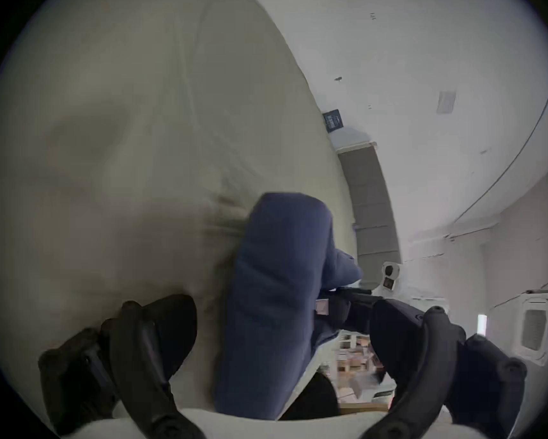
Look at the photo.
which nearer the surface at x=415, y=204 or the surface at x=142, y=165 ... surface at x=142, y=165
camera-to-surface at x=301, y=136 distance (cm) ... 35
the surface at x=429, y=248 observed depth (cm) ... 407
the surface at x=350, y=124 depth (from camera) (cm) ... 111
